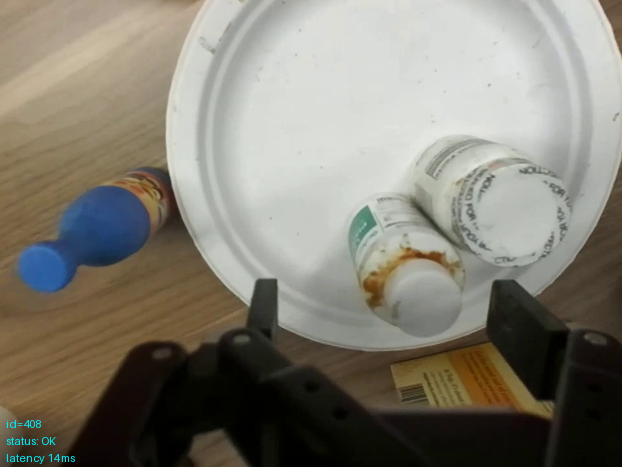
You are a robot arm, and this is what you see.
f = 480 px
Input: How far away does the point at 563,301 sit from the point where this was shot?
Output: 0.276 m
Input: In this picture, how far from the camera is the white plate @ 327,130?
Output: 0.245 m
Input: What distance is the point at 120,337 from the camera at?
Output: 0.281 m
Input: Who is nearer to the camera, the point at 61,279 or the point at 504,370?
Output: the point at 61,279
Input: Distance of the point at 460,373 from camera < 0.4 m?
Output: yes
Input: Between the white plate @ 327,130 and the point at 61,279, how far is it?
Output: 0.146 m
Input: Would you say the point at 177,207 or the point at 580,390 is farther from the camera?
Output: the point at 177,207
